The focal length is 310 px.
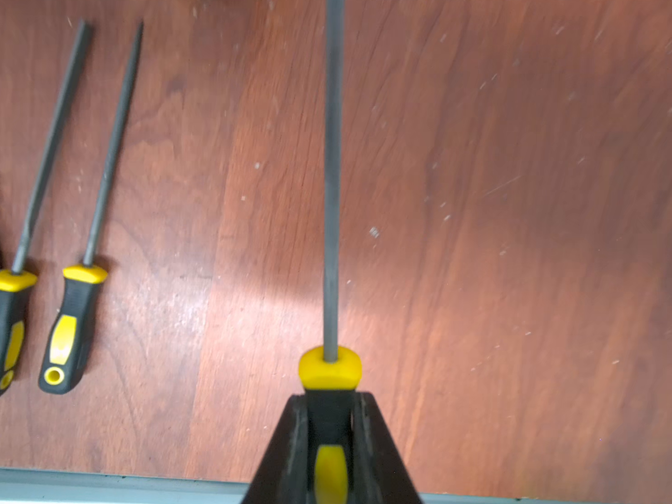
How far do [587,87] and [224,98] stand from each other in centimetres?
22.9

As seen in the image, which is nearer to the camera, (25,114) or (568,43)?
(25,114)

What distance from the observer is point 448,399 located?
8.42 inches

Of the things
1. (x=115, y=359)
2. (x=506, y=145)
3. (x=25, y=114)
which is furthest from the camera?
(x=506, y=145)

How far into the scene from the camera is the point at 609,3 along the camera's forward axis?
0.628 ft

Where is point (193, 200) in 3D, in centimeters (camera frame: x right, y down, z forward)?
(-7.7, -2.6, 16.4)

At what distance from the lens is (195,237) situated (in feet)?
0.549

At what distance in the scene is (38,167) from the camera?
14.9cm

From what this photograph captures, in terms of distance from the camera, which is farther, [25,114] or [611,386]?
[611,386]

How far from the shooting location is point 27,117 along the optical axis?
0.477ft

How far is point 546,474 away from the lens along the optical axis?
24.0 cm

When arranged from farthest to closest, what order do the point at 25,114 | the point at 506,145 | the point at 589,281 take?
the point at 589,281 → the point at 506,145 → the point at 25,114

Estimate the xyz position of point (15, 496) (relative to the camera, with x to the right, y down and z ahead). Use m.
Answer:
(-0.178, 0.126, 0.174)

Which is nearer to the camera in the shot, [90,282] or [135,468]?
[90,282]

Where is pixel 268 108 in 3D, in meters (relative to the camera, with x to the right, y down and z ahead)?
(-0.037, -0.072, 0.163)

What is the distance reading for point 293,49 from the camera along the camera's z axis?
16.0 cm

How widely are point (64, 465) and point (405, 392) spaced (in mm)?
203

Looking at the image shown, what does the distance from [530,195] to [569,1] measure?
11.4cm

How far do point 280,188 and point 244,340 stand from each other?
0.085m

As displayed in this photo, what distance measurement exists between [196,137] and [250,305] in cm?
9.0

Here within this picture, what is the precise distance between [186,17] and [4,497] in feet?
0.853

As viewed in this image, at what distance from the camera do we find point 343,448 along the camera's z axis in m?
0.080

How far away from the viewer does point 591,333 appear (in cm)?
23.0
